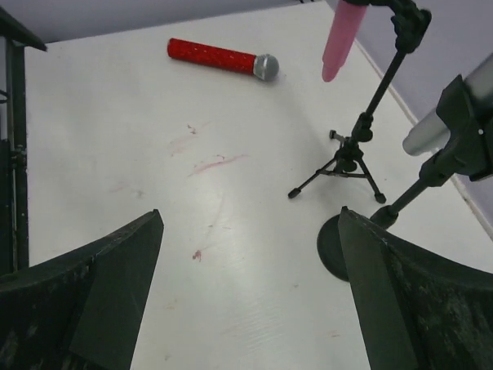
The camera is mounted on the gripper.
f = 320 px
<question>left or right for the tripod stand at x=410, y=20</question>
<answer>right</answer>
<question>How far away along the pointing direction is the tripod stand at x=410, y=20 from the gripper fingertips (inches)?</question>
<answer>about 8.6 in</answer>
